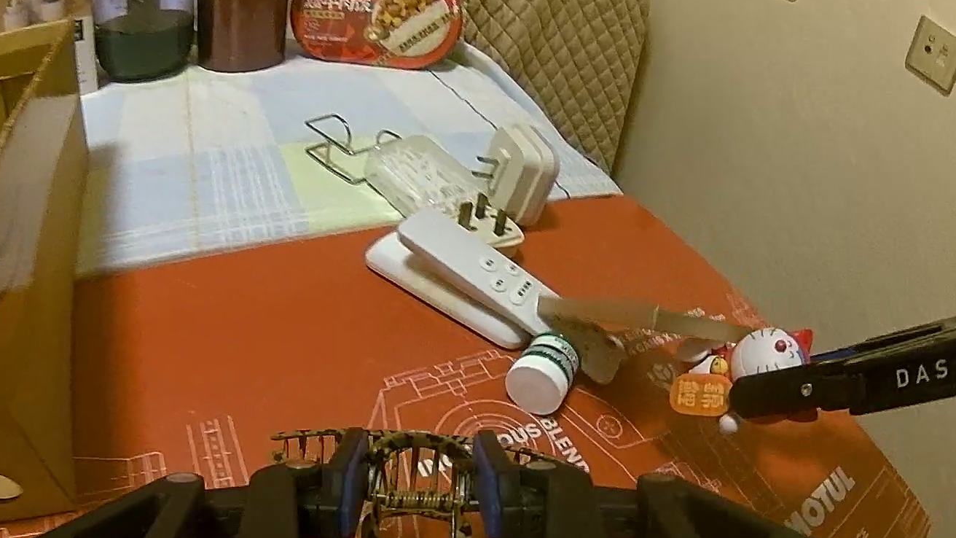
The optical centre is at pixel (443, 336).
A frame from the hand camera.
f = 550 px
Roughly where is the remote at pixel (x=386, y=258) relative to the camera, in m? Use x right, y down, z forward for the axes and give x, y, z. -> (-0.024, -0.032, 0.338)
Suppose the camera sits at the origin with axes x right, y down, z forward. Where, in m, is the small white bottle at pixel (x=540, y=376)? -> (0.057, 0.033, 0.263)
